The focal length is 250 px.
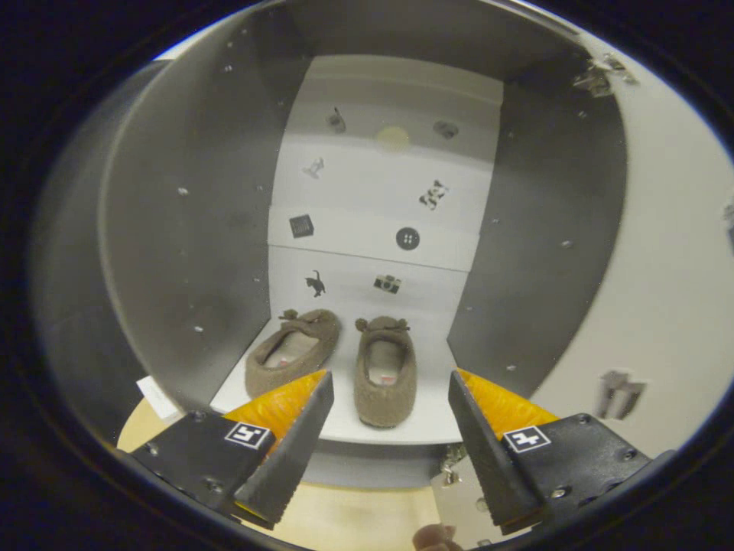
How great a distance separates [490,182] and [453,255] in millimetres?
157

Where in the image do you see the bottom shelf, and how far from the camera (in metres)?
(422, 425), 0.247 metres

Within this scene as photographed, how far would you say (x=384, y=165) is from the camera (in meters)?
0.356

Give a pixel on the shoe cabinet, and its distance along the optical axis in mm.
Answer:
(185, 229), 192 mm

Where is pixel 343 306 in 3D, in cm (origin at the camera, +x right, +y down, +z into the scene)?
(-4.2, 6.2, 43.6)

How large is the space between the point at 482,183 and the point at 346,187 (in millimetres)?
217

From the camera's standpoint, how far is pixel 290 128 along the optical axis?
33.7cm

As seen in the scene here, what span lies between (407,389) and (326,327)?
6.51 inches

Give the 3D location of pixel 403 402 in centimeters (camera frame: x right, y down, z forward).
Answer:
(3.5, 15.2, 22.8)

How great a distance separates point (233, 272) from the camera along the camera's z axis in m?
0.304

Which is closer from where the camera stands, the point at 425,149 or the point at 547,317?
the point at 547,317

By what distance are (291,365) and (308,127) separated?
39.9 cm

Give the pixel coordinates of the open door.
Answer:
(667, 268)

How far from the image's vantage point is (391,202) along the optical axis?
37.4 cm

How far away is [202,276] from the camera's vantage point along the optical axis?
23.5cm

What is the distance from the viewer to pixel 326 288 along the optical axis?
0.428 meters

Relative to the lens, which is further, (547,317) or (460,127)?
(460,127)

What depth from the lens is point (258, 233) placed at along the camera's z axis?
364 millimetres

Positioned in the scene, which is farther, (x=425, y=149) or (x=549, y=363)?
(x=425, y=149)

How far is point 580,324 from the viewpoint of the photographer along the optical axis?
135mm
